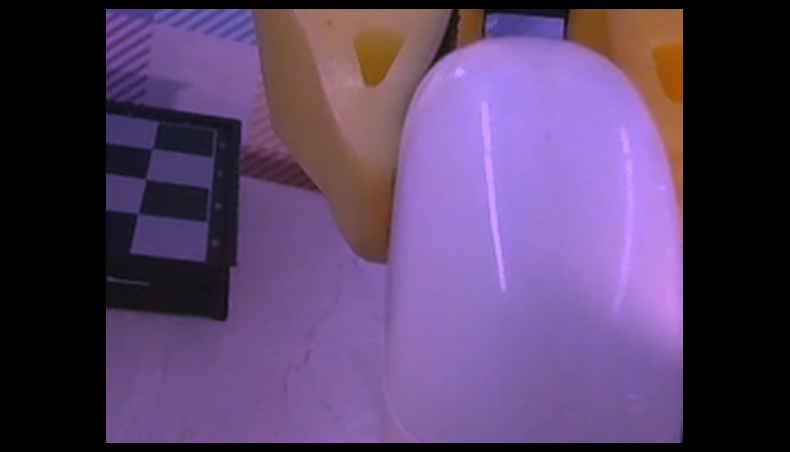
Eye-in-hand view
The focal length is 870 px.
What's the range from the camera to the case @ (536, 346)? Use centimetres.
approximately 5.4cm

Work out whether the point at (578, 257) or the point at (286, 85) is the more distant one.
the point at (286, 85)

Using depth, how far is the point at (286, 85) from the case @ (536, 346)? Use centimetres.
approximately 4.9cm

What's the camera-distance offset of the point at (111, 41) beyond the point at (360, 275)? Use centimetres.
approximately 10.1cm

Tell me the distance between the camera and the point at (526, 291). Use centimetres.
approximately 5.5cm

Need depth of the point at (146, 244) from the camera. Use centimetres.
approximately 49.4cm

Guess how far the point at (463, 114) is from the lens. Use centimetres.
approximately 6.4cm

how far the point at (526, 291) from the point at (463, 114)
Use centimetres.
approximately 1.6cm

